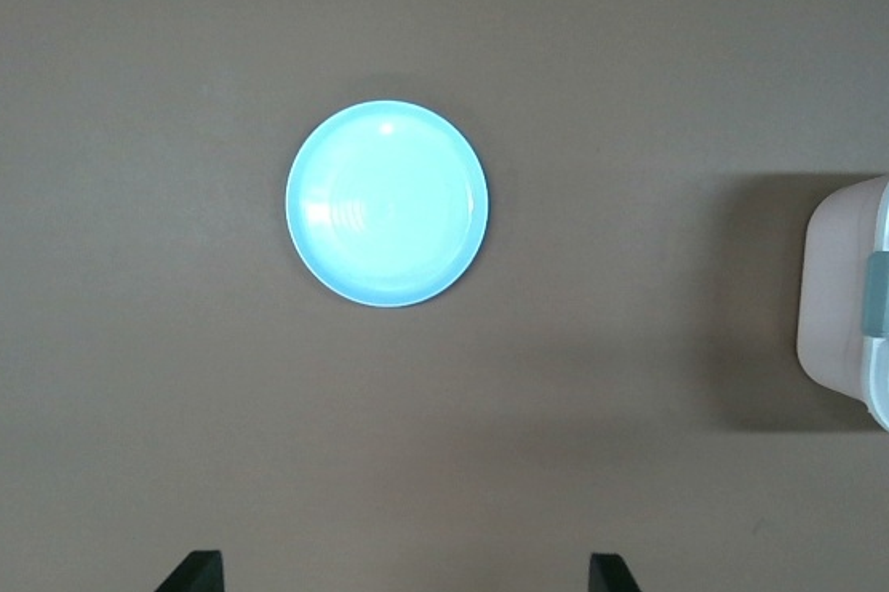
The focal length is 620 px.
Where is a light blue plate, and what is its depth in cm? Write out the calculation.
Pixel: (387, 202)
Edge pixels: (386, 101), (386, 306)
Size in pixels = 306 - 101 = 205 px
Physical size: about 18.6 cm
Distance from the camera = focal length * physical size / size in pixels = 620 * 18.6 / 205 = 56.3 cm
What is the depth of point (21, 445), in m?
0.602
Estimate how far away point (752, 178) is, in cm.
59.6
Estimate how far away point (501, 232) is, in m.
0.593
